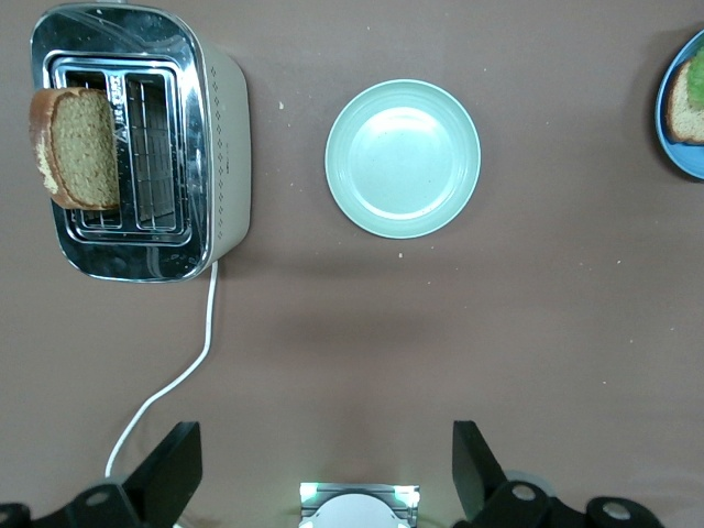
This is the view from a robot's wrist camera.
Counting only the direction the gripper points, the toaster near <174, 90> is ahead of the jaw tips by 9.0 inches.
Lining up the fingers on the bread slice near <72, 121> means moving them 9.1 inches to the left and 6.7 inches up.
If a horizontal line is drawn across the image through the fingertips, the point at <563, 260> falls above it.
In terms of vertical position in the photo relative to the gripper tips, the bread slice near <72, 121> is further up.
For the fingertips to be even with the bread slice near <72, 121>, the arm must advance 8.2 inches.
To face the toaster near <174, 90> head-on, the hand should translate 5.9 inches to the left and 7.9 inches up.
